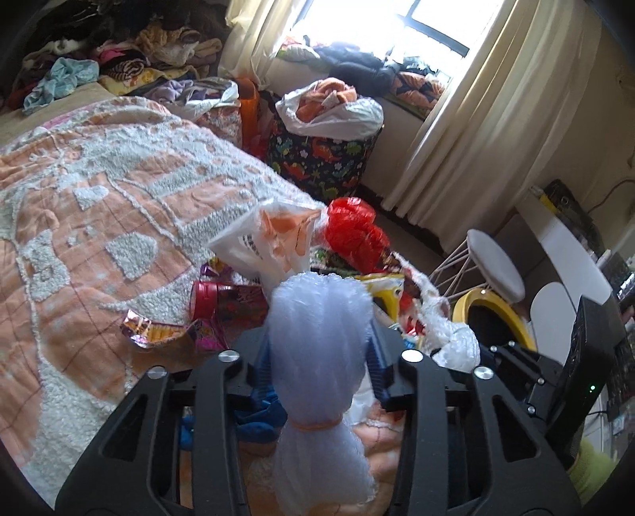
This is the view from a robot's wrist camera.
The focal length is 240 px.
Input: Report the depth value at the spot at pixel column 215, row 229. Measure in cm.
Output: Roughly 23.7 centimetres.
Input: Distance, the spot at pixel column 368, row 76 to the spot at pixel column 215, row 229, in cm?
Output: Roughly 129.5 centimetres.
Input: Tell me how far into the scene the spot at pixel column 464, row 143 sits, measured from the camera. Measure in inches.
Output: Roughly 38.1 inches.
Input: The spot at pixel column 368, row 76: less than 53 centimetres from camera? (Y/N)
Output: N.
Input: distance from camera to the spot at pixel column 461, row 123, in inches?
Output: Roughly 36.2 inches.
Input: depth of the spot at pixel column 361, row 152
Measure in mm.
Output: Roughly 1048 millimetres.
